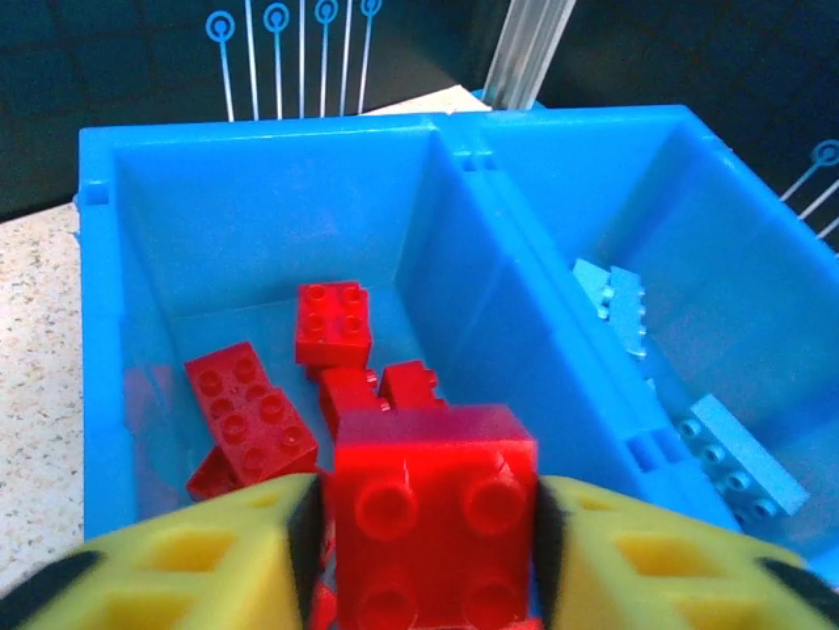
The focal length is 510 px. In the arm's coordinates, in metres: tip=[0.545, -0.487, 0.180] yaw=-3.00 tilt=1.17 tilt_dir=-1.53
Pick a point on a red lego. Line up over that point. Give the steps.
Red lego: at (435, 484)
Where the gripper would land: (426, 501)
Gap right in the picture ≈ -0.001 m
Gap up in the picture ≈ -0.002 m
Picture right, in the arm's axes = (cos(yaw), sin(yaw)) = (cos(-3.00), sin(-3.00)) = (-0.990, -0.141)
Picture up, in the arm's axes = (-sin(yaw), cos(yaw)) = (0.141, -0.990)
Move = gap right * picture right + gap up * picture up = -0.001 * (-0.990, -0.141) + (-0.002) * (0.141, -0.990) = (0.001, 0.002) m
New position = tip + move = (0.545, -0.487) + (0.001, 0.002) = (0.546, -0.485) m
Length of the move = sqrt(0.001^2 + 0.002^2) = 0.002 m
Lined up before moving (within 0.02 m)? 0.002 < 0.02, so yes
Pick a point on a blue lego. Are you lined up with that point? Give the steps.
Blue lego: at (755, 486)
Where the gripper would land: (426, 501)
Gap right in the picture ≈ 0.192 m
Gap up in the picture ≈ 0.062 m
Picture right, in the arm's axes = (cos(yaw), sin(yaw)) = (cos(-3.00), sin(-3.00)) = (-0.990, -0.141)
Picture up, in the arm's axes = (-sin(yaw), cos(yaw)) = (0.141, -0.990)
Move = gap right * picture right + gap up * picture up = 0.192 * (-0.990, -0.141) + 0.062 * (0.141, -0.990) = (-0.181, -0.088) m
New position = tip + move = (0.545, -0.487) + (-0.181, -0.088) = (0.364, -0.575) m
Length of the move = sqrt((-0.181)^2 + (-0.088)^2) = 0.201 m
Lined up (within 0.02 m)? 0.201 >= 0.02, so no
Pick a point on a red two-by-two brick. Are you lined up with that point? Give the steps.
Red two-by-two brick: at (409, 383)
Where the gripper would land: (426, 501)
Gap right in the picture ≈ 0.017 m (measured parallel to the ground, though from here the point appears left of the landing spot)
Gap up in the picture ≈ 0.095 m
Picture right, in the arm's axes = (cos(yaw), sin(yaw)) = (cos(-3.00), sin(-3.00)) = (-0.990, -0.141)
Picture up, in the arm's axes = (-sin(yaw), cos(yaw)) = (0.141, -0.990)
Move = gap right * picture right + gap up * picture up = 0.017 * (-0.990, -0.141) + 0.095 * (0.141, -0.990) = (-0.003, -0.096) m
New position = tip + move = (0.545, -0.487) + (-0.003, -0.096) = (0.542, -0.583) m
Length of the move = sqrt((-0.003)^2 + (-0.096)^2) = 0.096 m
Lined up (within 0.02 m)? 0.096 >= 0.02, so no
